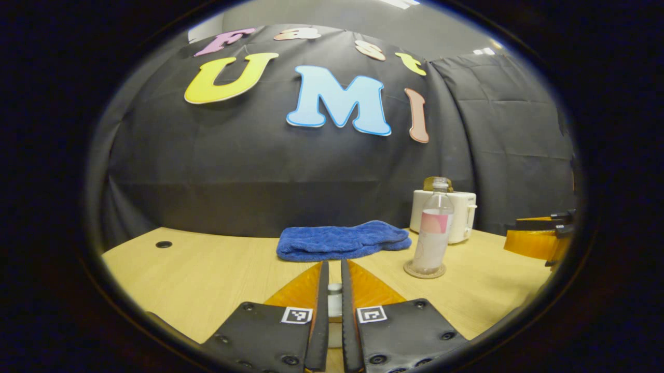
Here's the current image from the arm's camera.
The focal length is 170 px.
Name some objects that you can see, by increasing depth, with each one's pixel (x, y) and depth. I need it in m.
1. clear bottle: [437, 215]; 0.231 m
2. blue towel: [317, 244]; 0.350 m
3. blue letter M: [363, 91]; 0.514 m

